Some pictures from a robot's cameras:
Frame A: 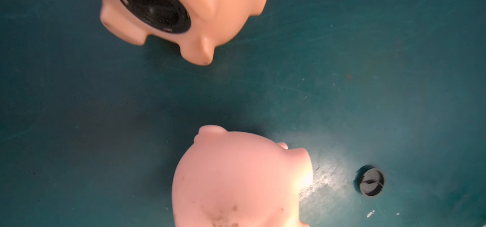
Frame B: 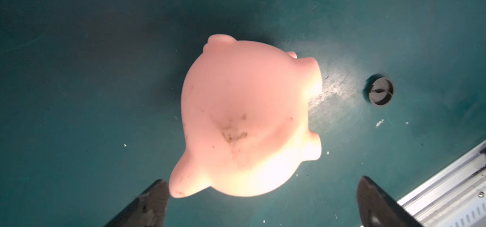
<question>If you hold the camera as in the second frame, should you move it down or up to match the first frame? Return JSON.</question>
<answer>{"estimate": "up"}</answer>
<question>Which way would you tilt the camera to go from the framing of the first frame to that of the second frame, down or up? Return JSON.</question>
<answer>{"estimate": "down"}</answer>
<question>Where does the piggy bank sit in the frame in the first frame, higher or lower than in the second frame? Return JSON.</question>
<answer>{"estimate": "lower"}</answer>
